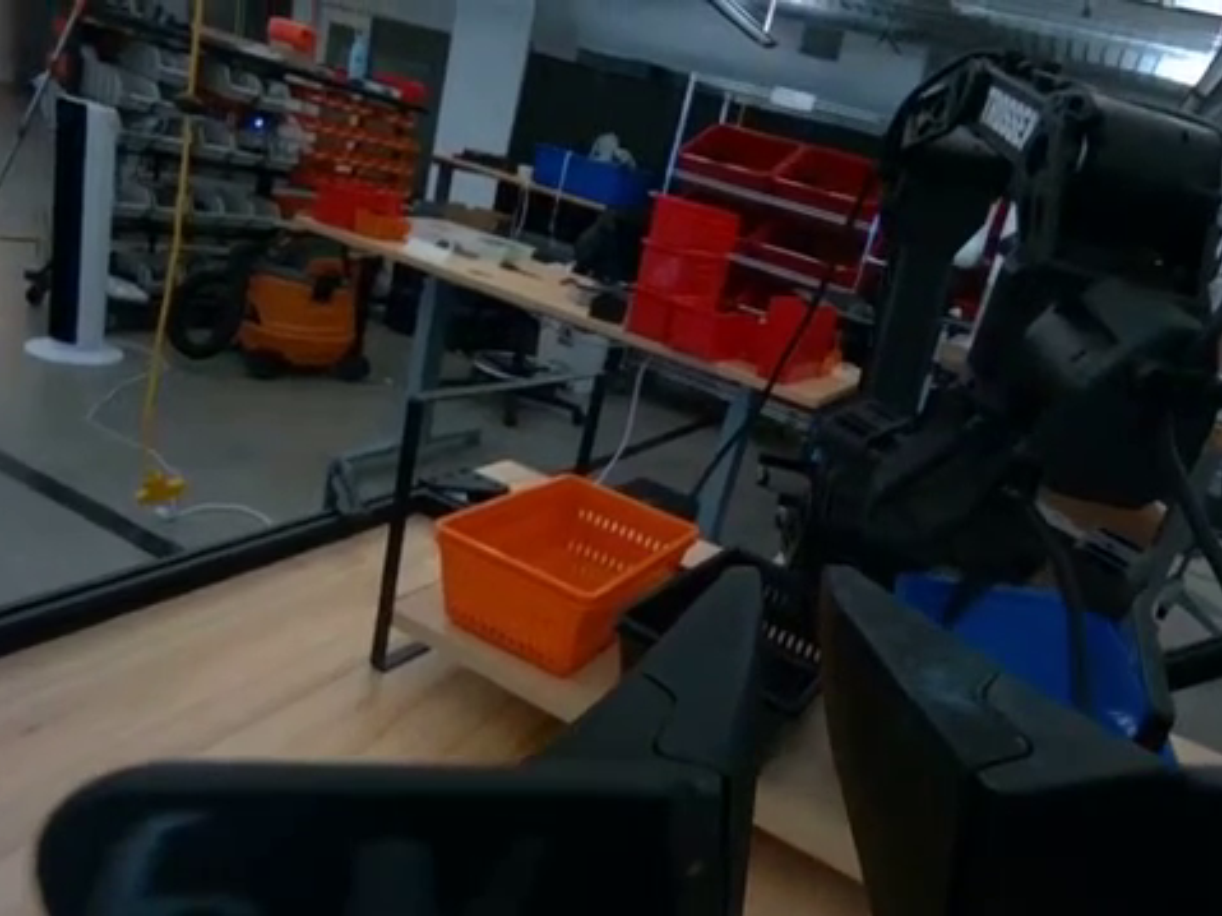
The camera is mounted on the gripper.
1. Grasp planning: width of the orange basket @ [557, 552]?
0.4 ft
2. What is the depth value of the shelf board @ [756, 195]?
11.8 ft
